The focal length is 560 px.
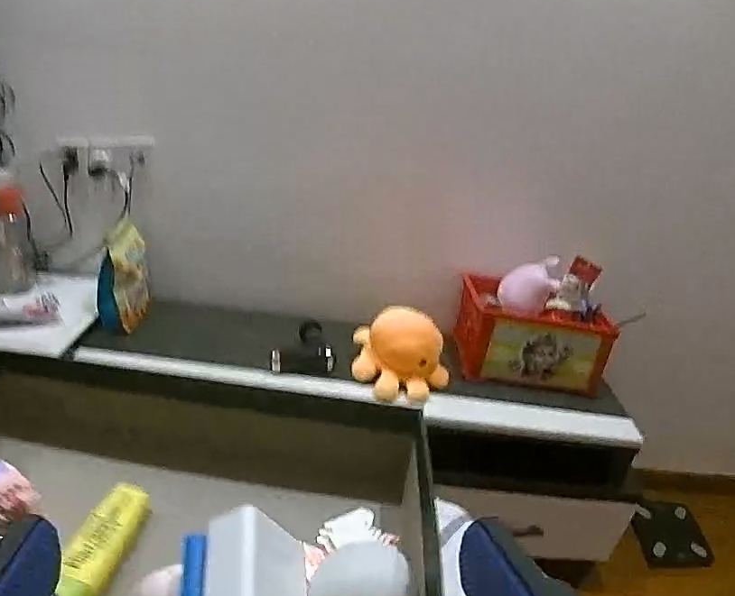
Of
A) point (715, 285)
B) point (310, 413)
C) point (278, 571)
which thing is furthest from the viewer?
point (715, 285)

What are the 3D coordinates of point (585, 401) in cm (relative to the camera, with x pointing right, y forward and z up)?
(47.5, 112.0, -20.4)

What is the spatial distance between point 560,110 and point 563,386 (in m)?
0.604

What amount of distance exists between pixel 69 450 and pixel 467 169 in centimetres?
106.1

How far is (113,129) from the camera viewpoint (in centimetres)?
114.1

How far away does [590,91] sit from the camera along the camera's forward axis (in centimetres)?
114.3

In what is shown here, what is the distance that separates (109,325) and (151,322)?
0.316 feet

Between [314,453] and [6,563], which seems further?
[314,453]

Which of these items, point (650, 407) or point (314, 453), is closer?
point (314, 453)

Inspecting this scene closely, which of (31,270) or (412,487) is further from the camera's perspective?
(31,270)

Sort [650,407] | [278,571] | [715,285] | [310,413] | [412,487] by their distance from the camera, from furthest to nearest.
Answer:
[650,407], [715,285], [310,413], [412,487], [278,571]

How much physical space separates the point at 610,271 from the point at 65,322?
1.257m

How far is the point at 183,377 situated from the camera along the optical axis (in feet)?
1.022

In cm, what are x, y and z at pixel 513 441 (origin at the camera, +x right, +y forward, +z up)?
(28.6, 102.0, -26.4)

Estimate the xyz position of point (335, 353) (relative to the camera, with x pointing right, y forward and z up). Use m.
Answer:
(-0.064, 1.116, -0.112)

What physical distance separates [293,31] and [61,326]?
790 millimetres

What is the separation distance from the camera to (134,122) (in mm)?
1139

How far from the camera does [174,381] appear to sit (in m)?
0.310

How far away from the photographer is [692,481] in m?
1.512

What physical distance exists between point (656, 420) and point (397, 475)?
142.9 cm

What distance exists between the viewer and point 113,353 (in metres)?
1.009

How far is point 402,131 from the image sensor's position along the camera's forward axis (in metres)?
1.173

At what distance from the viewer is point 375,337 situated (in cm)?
105.0
